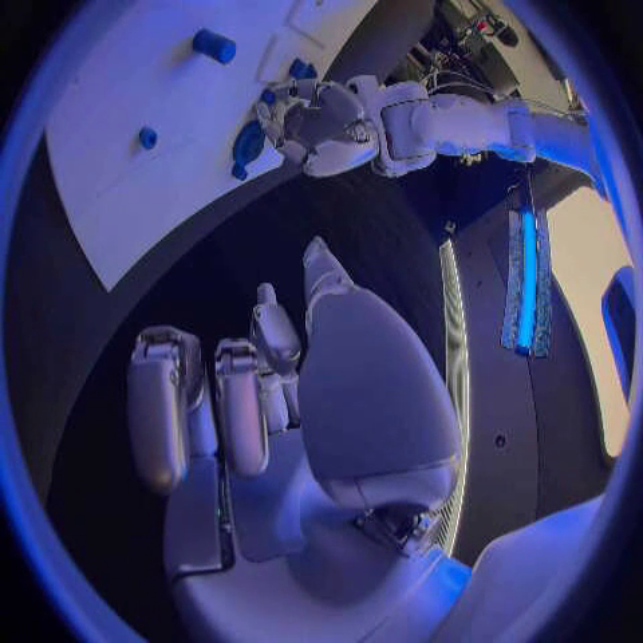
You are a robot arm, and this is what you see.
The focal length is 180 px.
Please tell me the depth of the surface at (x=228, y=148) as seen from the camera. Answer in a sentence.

I'd say 18.8 cm.

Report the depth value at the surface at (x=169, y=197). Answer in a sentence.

The depth is 15.4 cm.

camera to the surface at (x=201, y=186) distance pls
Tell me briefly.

19.6 cm from the camera.

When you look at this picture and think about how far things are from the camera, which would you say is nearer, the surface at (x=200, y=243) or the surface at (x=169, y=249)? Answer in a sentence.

It's the surface at (x=169, y=249).

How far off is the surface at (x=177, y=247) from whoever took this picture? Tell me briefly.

Around 24.7 cm.

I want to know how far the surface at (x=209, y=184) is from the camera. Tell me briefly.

Depth: 20.7 cm.

